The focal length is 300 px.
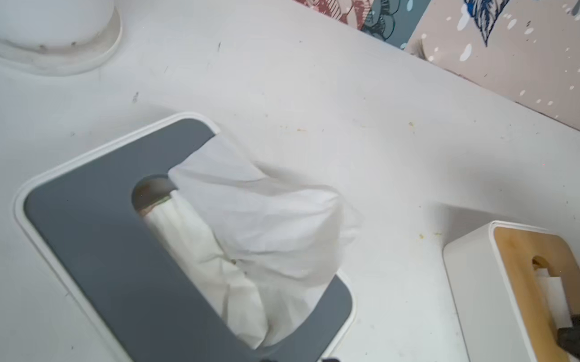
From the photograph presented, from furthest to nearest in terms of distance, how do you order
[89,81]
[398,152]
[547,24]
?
[547,24], [398,152], [89,81]

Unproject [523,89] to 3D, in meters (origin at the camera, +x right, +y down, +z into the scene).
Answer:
(0.471, -0.172, 0.600)

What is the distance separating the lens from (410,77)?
47.3 cm

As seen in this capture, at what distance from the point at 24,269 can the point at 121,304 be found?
9.4 cm

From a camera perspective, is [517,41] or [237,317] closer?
[237,317]

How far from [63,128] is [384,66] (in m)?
0.405

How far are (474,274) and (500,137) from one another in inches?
11.96

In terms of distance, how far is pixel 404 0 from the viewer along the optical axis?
49.0 cm

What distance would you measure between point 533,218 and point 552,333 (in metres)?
0.229

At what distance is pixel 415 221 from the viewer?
33.1cm

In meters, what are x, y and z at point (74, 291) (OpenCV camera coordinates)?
(-0.104, 0.051, 0.149)

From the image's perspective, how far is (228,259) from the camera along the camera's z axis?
0.188 meters

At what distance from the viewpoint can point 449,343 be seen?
27.0cm

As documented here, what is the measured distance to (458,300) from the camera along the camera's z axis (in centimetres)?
29.2

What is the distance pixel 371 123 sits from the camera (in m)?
0.386

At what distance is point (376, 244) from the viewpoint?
0.297 metres

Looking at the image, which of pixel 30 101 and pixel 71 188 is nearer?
pixel 71 188

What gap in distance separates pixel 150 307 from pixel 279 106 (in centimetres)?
24.2

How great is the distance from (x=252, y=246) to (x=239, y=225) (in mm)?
14

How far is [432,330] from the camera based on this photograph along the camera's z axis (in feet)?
0.891

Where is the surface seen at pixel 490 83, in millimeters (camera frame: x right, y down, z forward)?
(398, -179, 592)

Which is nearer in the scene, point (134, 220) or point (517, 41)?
point (134, 220)

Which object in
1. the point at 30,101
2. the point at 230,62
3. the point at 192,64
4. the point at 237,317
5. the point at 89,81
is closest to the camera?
the point at 237,317
